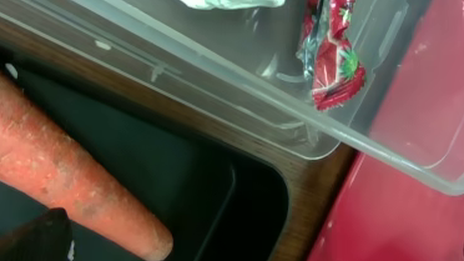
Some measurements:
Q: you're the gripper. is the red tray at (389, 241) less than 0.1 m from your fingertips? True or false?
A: False
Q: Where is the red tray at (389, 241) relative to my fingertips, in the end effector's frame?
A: 0.087 m right; 0.162 m down; 0.146 m forward
